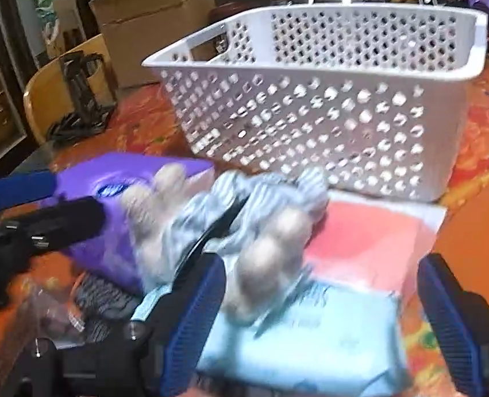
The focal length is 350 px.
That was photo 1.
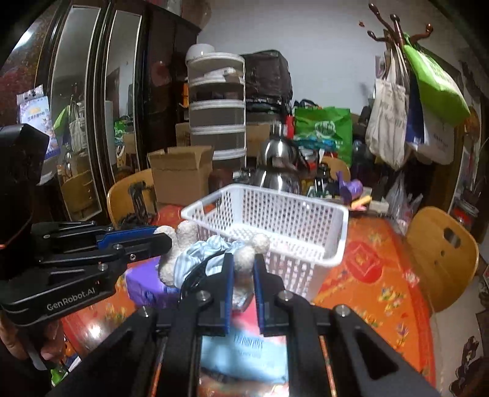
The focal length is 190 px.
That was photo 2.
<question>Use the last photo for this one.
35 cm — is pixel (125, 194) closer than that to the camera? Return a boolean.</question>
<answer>False</answer>
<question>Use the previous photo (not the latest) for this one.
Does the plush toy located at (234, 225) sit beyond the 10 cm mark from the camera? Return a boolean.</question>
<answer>True</answer>
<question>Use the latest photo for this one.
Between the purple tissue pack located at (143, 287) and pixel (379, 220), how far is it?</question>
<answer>Straight line: 72.3 cm.</answer>
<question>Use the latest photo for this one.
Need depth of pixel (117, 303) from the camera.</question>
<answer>28.2 cm.</answer>
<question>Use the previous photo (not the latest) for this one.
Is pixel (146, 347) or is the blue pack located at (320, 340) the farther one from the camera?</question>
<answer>The blue pack located at (320, 340), I'd say.</answer>
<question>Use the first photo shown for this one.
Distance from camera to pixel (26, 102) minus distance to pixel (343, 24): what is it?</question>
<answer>I'd say 19.2 cm.</answer>
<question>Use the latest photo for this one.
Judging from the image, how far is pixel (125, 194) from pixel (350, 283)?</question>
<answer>The distance is about 81.0 cm.</answer>
